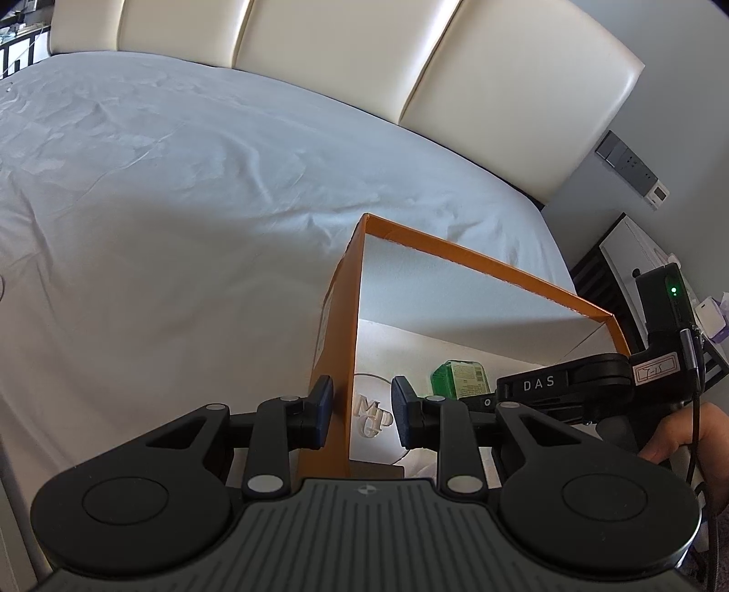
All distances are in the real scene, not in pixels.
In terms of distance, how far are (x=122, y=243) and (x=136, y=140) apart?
0.24 m

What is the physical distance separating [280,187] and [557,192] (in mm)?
750

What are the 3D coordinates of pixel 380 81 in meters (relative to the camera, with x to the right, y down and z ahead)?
(0.031, -0.528, 0.680)

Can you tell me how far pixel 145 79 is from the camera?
535 millimetres

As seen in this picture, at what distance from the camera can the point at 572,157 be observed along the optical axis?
0.71m

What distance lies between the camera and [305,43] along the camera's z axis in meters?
0.62

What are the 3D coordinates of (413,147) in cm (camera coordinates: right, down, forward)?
(10.3, -34.7, 69.2)

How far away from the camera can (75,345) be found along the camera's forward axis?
0.648ft

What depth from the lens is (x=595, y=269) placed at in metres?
0.99

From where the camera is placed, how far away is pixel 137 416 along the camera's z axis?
193 millimetres

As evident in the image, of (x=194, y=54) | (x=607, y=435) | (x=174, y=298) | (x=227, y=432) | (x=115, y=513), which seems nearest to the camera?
(x=115, y=513)

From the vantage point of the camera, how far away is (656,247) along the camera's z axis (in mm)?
786

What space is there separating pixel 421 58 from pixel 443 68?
5.6 centimetres

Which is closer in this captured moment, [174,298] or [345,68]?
[174,298]

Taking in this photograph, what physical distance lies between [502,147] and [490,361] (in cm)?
63.0

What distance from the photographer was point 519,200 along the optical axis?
2.464ft

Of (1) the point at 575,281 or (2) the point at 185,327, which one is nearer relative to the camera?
(2) the point at 185,327

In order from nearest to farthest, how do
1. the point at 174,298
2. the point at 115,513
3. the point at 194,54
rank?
the point at 115,513 < the point at 174,298 < the point at 194,54

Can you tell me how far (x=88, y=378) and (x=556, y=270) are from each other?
716mm

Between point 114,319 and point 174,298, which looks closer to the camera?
point 114,319

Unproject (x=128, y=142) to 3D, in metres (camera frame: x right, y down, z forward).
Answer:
(-0.361, -0.244, 0.375)

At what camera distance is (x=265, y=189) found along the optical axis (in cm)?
41.0

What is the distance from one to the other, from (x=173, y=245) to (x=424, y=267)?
245mm
